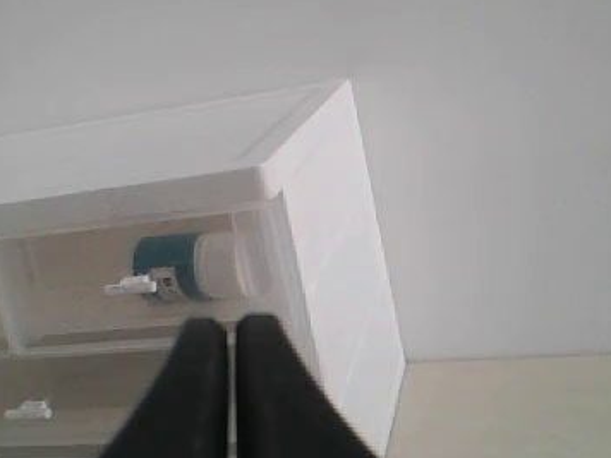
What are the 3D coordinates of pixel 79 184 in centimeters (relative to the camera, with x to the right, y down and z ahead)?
(-12.7, -2.5, 46.9)

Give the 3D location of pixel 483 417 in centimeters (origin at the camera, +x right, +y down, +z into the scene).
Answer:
(12.4, 13.1, 62.8)

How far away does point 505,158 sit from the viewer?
2.094 ft

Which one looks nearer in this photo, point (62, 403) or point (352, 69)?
point (62, 403)

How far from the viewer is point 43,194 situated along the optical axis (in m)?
0.46

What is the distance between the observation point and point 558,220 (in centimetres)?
64.8

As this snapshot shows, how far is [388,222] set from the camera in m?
0.68

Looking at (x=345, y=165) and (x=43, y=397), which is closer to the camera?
(x=43, y=397)

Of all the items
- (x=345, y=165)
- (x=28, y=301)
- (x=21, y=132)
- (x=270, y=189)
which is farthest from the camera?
(x=21, y=132)

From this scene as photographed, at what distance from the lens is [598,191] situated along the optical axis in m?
0.63

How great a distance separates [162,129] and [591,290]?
34.1 centimetres

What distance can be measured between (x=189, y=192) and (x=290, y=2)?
24.7 centimetres

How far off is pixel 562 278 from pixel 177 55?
13.41 inches

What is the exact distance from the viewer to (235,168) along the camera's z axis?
429 millimetres

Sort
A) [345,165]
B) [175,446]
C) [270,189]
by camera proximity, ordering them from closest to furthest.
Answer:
[175,446], [270,189], [345,165]

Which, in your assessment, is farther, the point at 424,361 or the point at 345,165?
the point at 424,361

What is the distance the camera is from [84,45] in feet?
2.21

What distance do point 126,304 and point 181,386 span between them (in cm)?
40.0

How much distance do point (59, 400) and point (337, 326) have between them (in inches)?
6.83

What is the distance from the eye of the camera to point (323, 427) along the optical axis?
8.9 centimetres

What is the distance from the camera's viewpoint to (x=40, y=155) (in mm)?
593

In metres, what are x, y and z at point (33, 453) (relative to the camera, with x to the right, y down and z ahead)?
(-0.168, 0.138, 0.529)

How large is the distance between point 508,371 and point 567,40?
10.06 inches
